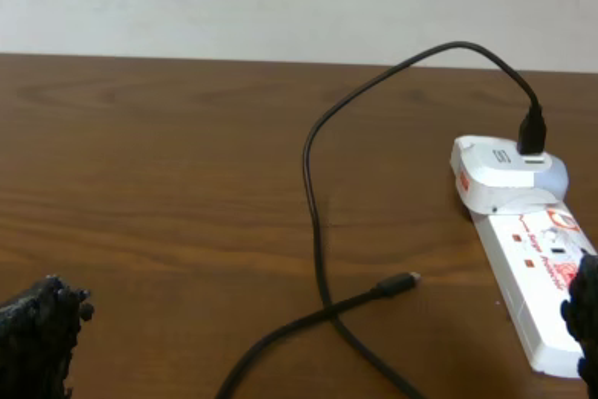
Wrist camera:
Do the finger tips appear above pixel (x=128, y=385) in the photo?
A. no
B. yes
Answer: B
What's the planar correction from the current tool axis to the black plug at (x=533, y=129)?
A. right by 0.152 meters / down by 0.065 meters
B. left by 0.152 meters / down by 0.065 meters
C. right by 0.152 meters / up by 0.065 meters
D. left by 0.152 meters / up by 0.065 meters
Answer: A
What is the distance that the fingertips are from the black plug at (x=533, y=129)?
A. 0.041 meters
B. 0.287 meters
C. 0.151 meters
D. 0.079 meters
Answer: B
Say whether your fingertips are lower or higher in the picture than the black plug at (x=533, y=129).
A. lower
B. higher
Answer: A
